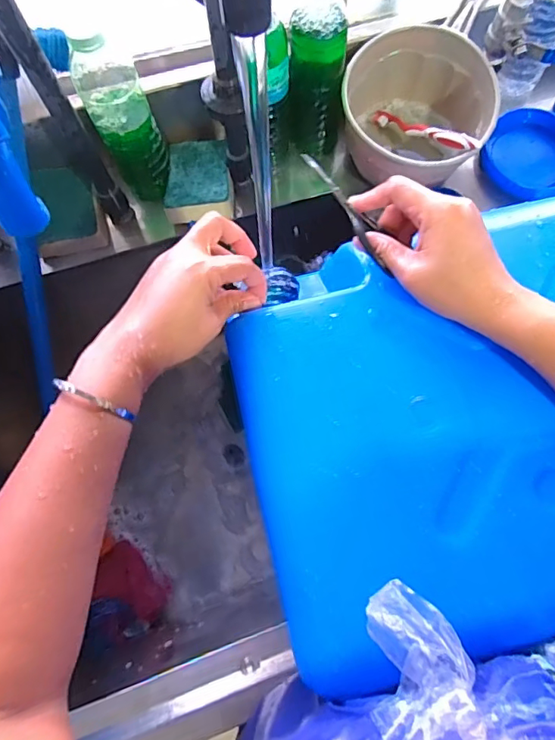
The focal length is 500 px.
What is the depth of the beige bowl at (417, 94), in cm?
58.9
